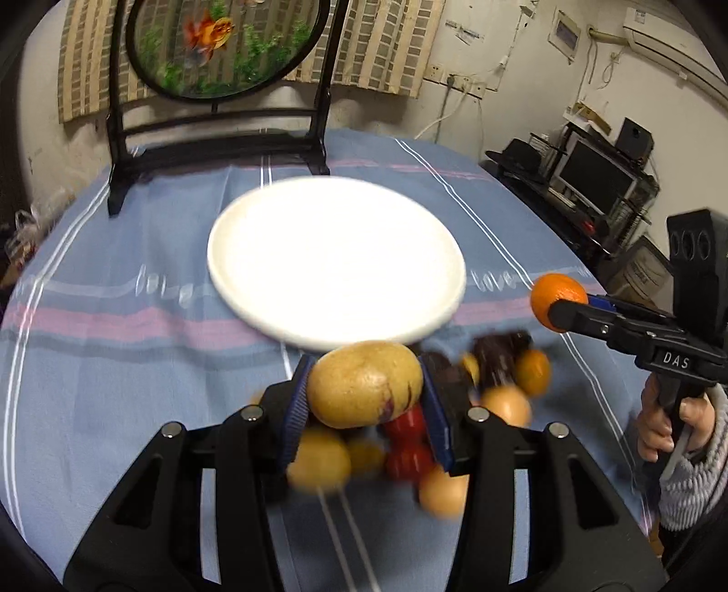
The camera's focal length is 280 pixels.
- Would a coin placed midway between the pale yellow round fruit located at (365, 383) and the large bright orange mandarin located at (552, 286) be on the right of the large bright orange mandarin located at (552, 286) in the photo?
Options: yes | no
- no
- If sunlight bounced off a mirror at the large bright orange mandarin located at (552, 286) and landed on the pale yellow round fruit located at (365, 383), which way in the frame would the reflected light travel, left or right?
Options: left | right
- left
- Ranking the objects by how close they appear to the image's bottom edge, closest first, does the larger speckled yellow fruit located at (322, 465) rank above the large bright orange mandarin located at (552, 286)?
Options: no | yes
- yes
- Suppose a depth sensor's output is colored so far things are bright and near things are dark. Which of the large bright orange mandarin located at (552, 286) or the pale yellow round fruit located at (365, 383) shows up brighter?
Options: the pale yellow round fruit | the large bright orange mandarin
- the large bright orange mandarin
